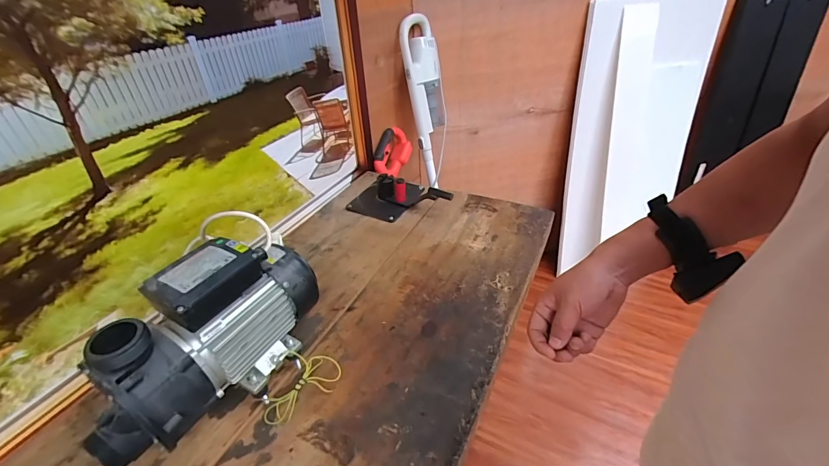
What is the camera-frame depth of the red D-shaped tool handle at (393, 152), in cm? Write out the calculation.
Edges: (400, 128), (379, 174)
Real size parallel to the image plane ≈ 17.5 cm
Size in the image = √((400 − 379)² + (174 − 128)²) = 51 px
Focal length ≈ 370 px
Distance from the camera = focal length × real size ÷ size in the image = 370 × 17.5 ÷ 51 = 127.0 cm
